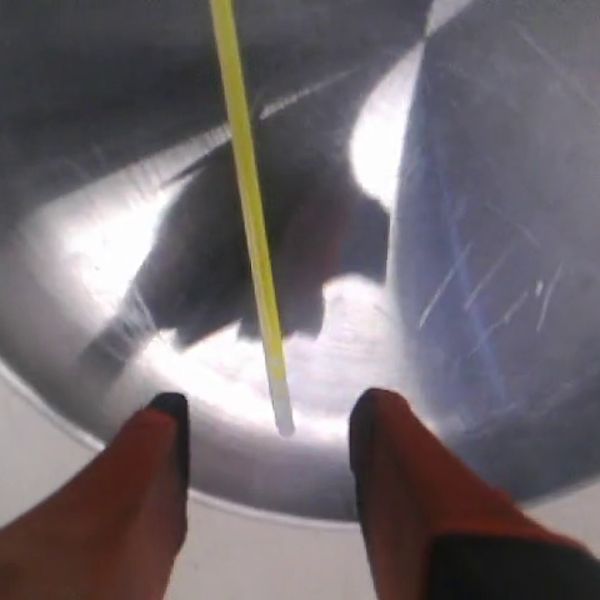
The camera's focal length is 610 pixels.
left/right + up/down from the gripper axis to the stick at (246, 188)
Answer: You'd move 0.3 in to the left and 1.5 in up.
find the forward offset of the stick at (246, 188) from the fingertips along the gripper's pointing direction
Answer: About 2.1 in, forward only.
